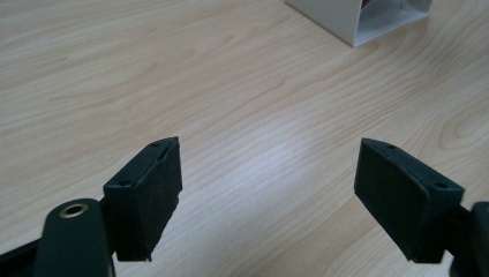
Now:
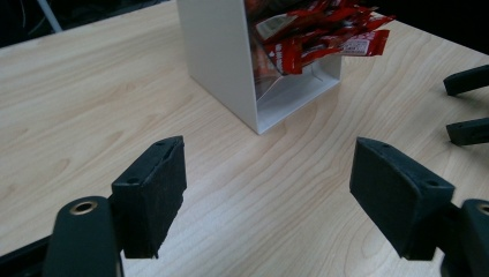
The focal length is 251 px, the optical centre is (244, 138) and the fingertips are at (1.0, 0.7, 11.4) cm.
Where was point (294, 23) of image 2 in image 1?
out of view
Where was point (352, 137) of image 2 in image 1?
[442, 56]
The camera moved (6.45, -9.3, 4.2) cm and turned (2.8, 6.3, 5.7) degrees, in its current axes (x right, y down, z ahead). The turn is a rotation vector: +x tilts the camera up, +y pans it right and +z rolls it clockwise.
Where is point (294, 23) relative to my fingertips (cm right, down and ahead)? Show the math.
Same point in image 1: out of view, so can't triangulate
Depth by eye ≈ 17.3 cm
Right of the camera = (x - centre x) × depth / focal length = (294 - 244) × 17.3 / 251 = 3.4 cm
Down from the camera = (y - centre y) × depth / focal length = (23 - 138) × 17.3 / 251 = -7.9 cm
From the fingertips = (right, down, depth) - fingertips = (3.4, -7.9, 17.3) - (1.0, 0.7, 11.4) = (2.4, -8.6, 5.9) cm
Would closing now pinch that exact spot? no
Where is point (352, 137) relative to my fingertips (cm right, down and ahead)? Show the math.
Same point in image 1: (442, 56)
Lens distortion: small
Without the rotation = (442, 56) rotated by (-2.8, -6.3, -5.7) degrees = (391, 59)
Parallax in y = 59 - 137 = -78 px
Pixels from centre = 59 - 138 = -79 px
Depth = (focal length × move down - pixels from centre × move ahead) / parallax = (251 × (-9.3) - (-79) × 4.2) / (-78) = (-2334.3 - (-331.8)) / (-78) = -2002.5 / (-78) = 25.7 cm
Right of the camera = (x - centre x) × depth / focal length = (352 - 244) × 25.7 / 251 = 11.1 cm
Down from the camera = (y - centre y) × depth / focal length = (137 - 138) × 25.7 / 251 = -0.1 cm
From the fingertips = (right, down, depth) - fingertips = (11.1, -0.1, 25.7) - (1.0, 0.7, 11.4) = (10.1, -0.8, 14.3) cm
Would closing now pinch that exact spot? no
